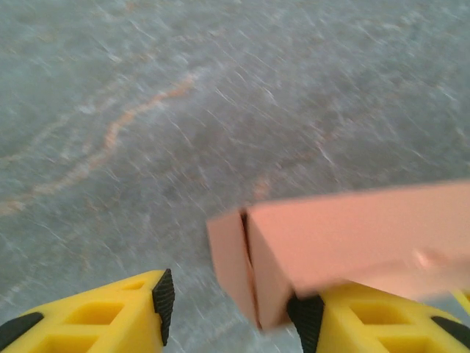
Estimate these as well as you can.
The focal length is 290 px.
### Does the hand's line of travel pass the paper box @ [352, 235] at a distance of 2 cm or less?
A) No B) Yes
A

